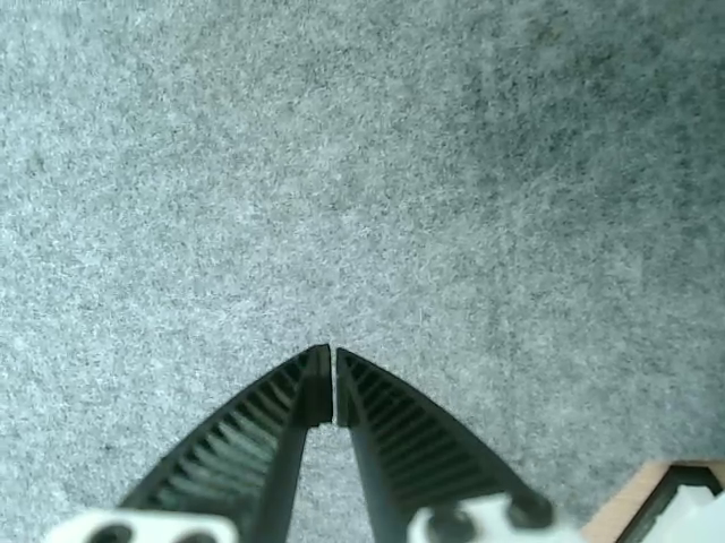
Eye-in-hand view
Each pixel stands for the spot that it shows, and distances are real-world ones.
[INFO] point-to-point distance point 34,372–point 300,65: 23.5 centimeters
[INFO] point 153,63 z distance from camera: 23.8 centimeters
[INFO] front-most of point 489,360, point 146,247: point 489,360
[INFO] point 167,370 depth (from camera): 26.9 centimeters
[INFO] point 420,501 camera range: 8.0 centimeters
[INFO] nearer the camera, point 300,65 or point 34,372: point 300,65
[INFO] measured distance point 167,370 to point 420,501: 22.0 centimeters
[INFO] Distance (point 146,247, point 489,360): 17.5 centimeters
